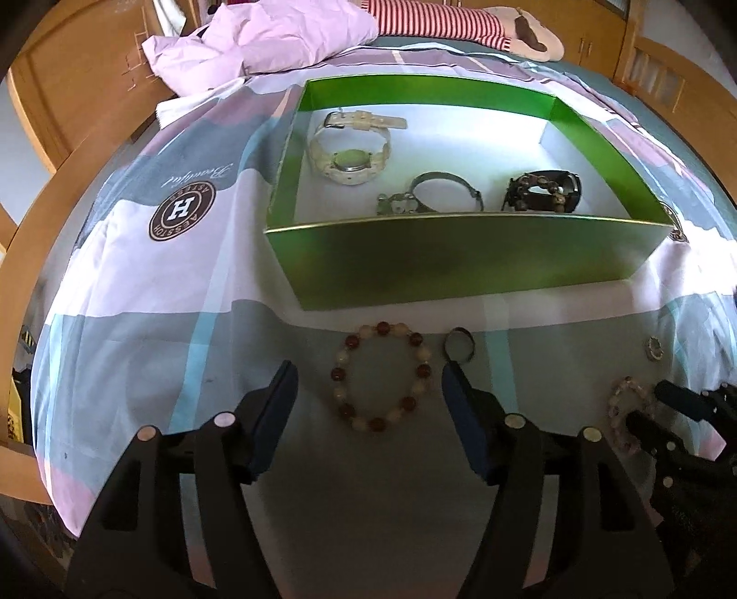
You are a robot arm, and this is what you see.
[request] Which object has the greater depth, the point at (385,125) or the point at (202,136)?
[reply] the point at (202,136)
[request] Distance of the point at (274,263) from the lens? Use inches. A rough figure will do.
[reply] roughly 7in
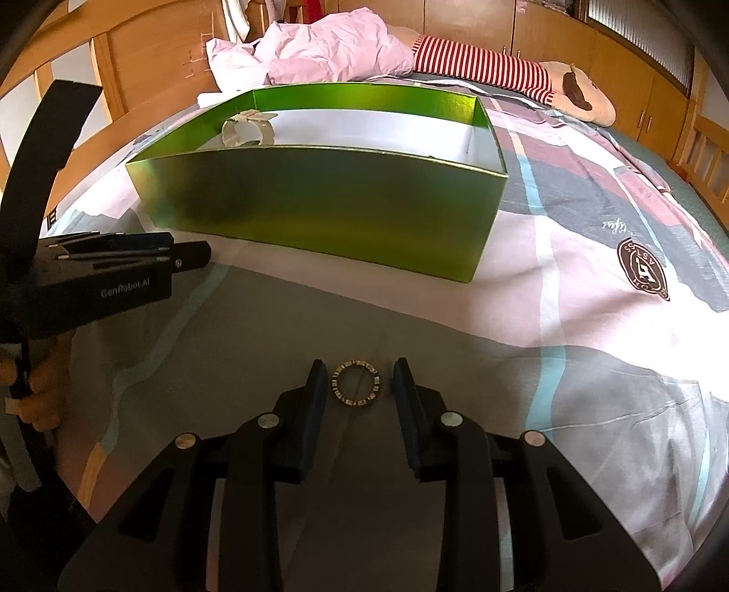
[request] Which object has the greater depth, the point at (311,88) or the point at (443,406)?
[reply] the point at (311,88)
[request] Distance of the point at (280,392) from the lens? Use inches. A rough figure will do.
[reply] roughly 5in
